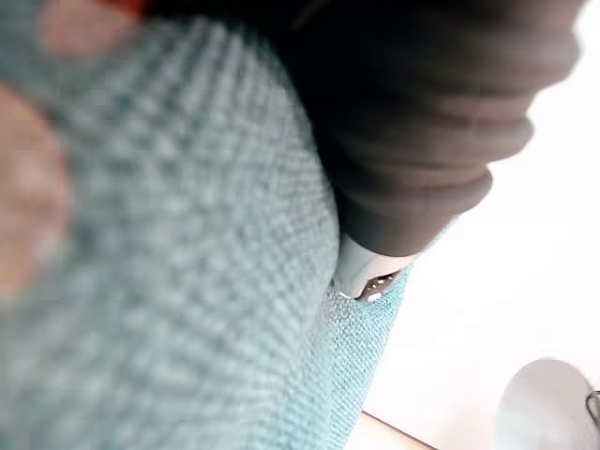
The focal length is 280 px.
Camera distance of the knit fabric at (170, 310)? 53 mm
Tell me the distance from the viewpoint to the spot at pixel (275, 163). 67 mm
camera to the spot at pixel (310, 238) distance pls 80 mm
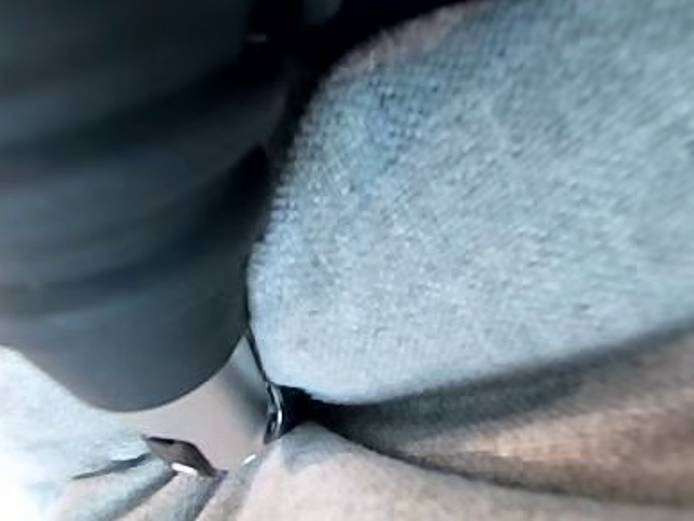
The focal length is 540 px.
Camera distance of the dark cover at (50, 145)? 51 mm
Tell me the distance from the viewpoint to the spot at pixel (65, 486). 119 mm
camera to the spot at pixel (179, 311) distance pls 71 mm
